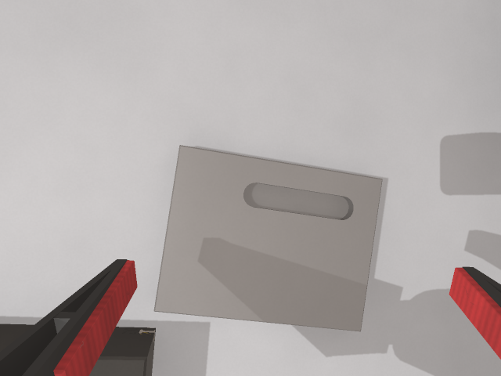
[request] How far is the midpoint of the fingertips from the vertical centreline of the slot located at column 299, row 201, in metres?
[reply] 0.025
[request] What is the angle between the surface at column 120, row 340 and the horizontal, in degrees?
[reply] 90
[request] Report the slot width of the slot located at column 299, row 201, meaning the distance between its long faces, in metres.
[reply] 0.010
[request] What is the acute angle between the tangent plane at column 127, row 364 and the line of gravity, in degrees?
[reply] 90
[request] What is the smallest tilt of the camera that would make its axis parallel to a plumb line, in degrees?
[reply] 9
